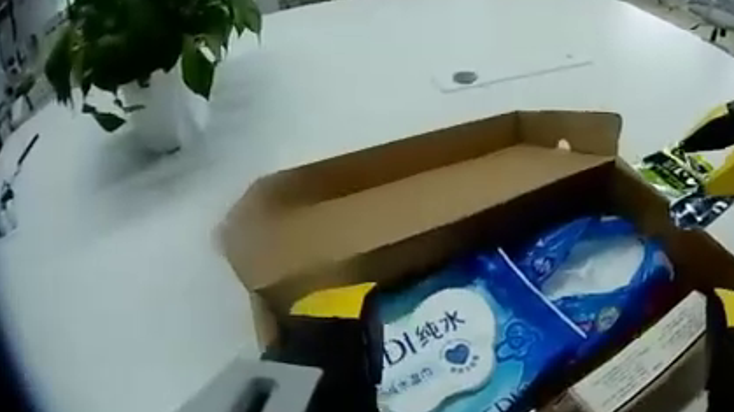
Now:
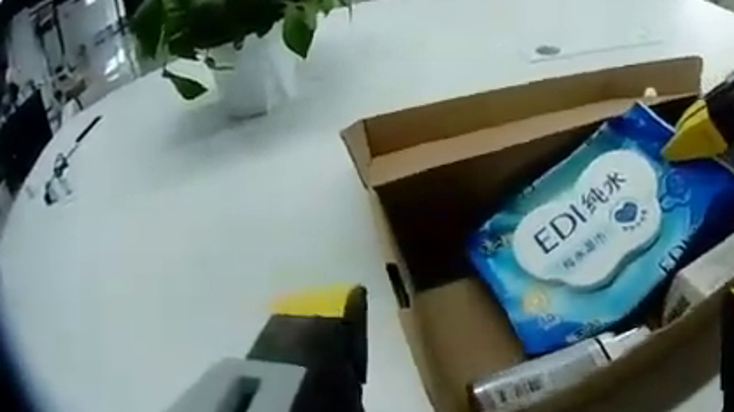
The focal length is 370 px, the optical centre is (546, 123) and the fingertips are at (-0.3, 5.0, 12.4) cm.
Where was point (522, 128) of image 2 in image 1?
[419, 190]
